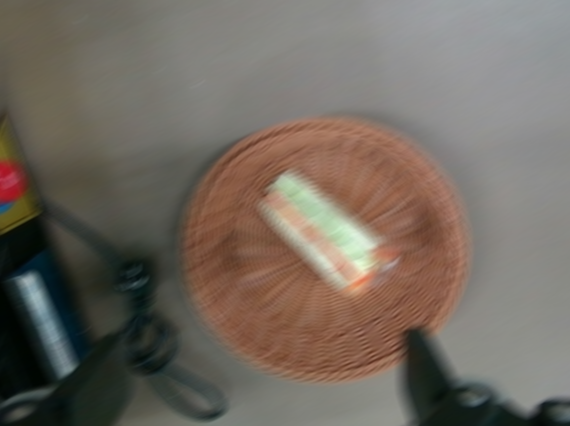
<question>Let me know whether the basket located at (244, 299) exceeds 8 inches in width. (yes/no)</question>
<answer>yes</answer>
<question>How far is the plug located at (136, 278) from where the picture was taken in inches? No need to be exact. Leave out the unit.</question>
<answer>20</answer>
